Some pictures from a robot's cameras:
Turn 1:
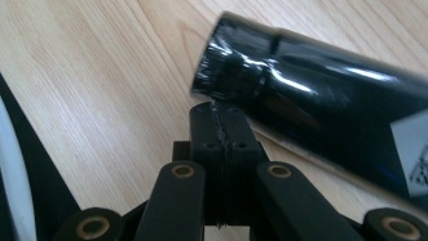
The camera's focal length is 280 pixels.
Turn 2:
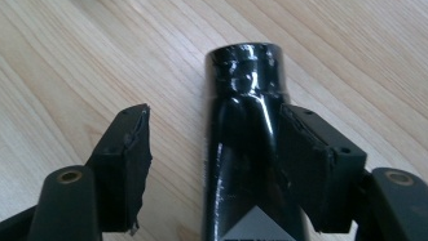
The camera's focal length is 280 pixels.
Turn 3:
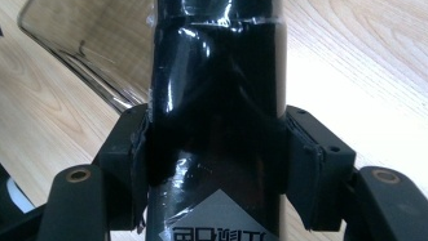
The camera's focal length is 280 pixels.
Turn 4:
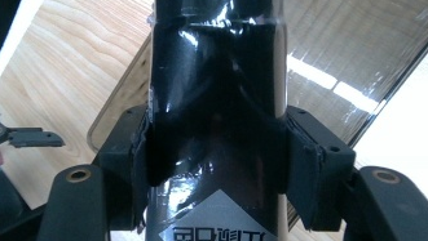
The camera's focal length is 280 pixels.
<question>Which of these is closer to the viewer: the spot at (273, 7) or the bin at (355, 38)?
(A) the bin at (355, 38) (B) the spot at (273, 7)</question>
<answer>(B)</answer>
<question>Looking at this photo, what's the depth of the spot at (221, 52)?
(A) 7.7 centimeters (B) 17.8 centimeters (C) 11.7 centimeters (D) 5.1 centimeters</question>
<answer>(A)</answer>
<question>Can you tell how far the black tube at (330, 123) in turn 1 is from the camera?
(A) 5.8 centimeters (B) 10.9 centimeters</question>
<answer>(B)</answer>
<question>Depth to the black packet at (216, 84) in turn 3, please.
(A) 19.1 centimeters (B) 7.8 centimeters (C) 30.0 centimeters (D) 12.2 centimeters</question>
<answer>(B)</answer>
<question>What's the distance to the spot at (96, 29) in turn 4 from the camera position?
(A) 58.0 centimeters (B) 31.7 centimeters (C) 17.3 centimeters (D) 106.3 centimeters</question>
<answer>(B)</answer>
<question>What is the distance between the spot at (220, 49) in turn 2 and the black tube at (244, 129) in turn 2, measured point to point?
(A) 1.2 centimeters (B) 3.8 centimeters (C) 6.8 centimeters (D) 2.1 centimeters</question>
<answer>(B)</answer>
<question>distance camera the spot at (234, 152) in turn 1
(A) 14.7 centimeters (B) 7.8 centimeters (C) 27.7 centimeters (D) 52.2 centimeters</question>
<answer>(B)</answer>
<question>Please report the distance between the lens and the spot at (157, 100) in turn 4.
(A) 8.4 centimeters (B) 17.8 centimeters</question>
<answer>(A)</answer>
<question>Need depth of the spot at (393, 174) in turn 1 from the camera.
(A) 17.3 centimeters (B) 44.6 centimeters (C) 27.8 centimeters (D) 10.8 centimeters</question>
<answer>(D)</answer>
